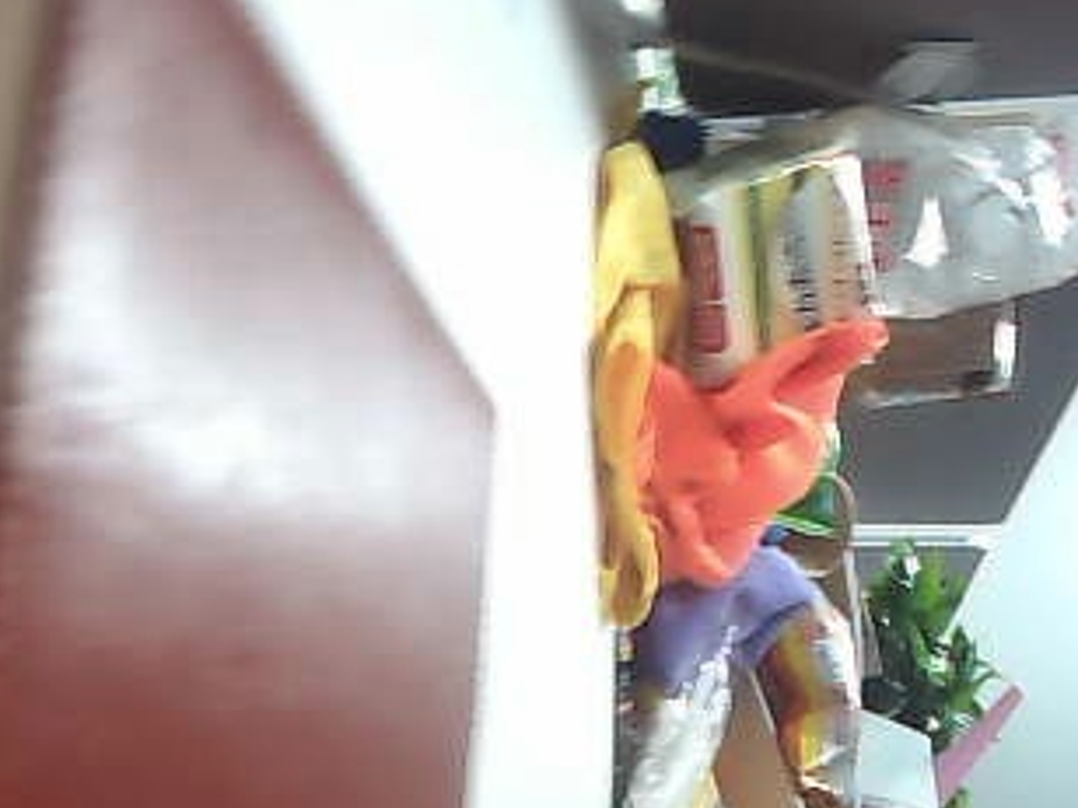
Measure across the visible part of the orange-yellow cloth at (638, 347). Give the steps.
Actual size ≈ 24.7 cm
Edges: (638, 145), (638, 620)
Size in pixels = 620 − 145 = 475 px
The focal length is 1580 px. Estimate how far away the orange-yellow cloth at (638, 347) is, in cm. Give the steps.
Distance = focal length × actual size ÷ size in pixels = 1580 × 24.7 ÷ 475 = 82.2 cm
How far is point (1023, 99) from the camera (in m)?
0.944
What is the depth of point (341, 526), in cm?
24.7
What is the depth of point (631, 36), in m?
0.846
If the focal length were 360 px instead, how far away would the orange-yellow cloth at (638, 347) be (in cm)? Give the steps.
Distance = focal length × actual size ÷ size in pixels = 360 × 24.7 ÷ 475 = 18.7 cm
